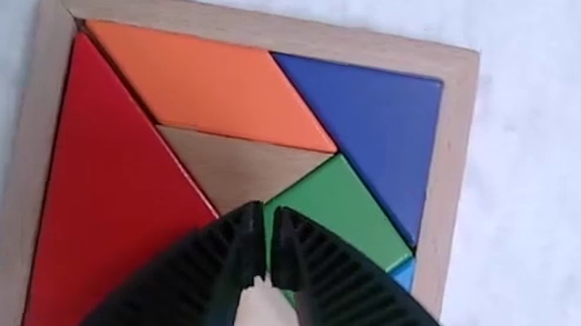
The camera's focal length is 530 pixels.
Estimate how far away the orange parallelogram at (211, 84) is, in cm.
14.3
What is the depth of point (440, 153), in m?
0.14
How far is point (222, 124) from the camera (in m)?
0.14
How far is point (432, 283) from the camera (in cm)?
14.4
